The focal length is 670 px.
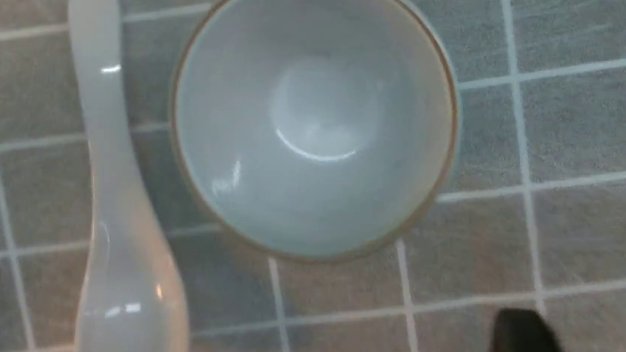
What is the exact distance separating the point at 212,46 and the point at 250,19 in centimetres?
1.7

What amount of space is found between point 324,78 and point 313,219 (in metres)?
0.052

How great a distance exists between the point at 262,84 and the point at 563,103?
10.9 cm

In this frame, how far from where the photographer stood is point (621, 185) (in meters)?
0.240

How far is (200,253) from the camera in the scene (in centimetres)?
25.7

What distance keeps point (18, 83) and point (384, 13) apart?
13.6 centimetres

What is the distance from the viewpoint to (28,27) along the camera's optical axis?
0.253 metres

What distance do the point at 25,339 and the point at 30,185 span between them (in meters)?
0.060

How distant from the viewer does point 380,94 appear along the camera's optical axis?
0.244m

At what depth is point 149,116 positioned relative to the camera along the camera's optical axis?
253 mm

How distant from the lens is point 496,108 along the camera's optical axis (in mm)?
241

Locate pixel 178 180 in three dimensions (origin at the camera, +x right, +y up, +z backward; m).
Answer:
(-0.050, -0.002, -0.254)

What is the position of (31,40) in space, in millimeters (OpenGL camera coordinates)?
(-101, 49, -253)

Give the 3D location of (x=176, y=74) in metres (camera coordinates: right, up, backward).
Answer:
(-0.049, 0.037, -0.247)

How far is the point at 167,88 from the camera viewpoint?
9.86 inches

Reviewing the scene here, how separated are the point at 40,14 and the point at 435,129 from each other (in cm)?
14.8

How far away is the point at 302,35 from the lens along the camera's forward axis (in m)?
0.244

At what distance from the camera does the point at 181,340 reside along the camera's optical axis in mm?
262
